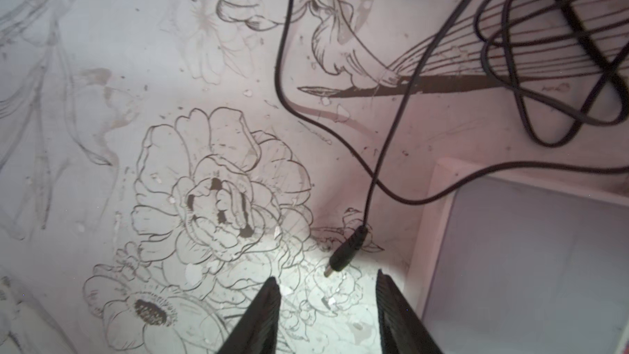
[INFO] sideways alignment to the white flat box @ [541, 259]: right: 0.08m
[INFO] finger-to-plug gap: 0.02m
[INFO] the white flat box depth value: 0.08m
